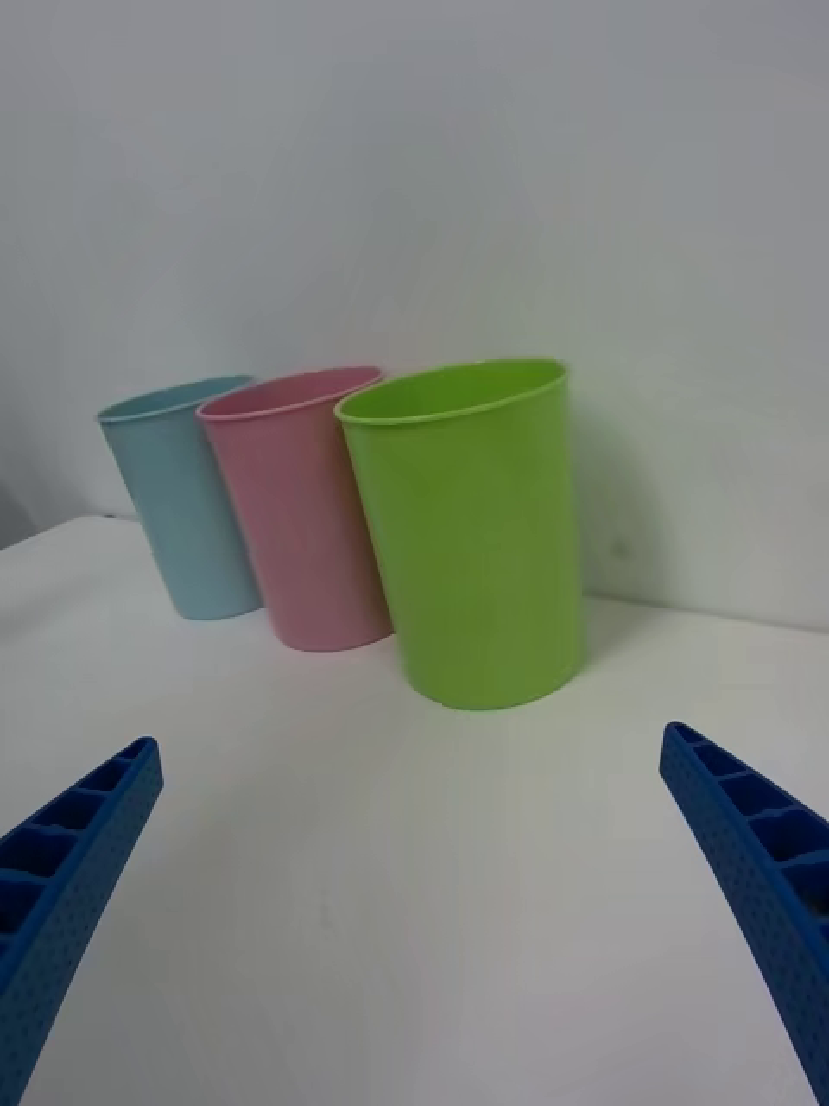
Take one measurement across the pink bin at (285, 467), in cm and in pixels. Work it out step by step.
True size ≈ 26.1 cm
Edge pixels: (289, 378), (298, 649)
Size in the image = sqrt((298 - 289)^2 + (649 - 378)^2) = 271 px
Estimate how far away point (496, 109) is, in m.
0.486
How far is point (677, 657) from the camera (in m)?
0.513
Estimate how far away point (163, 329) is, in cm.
81.1
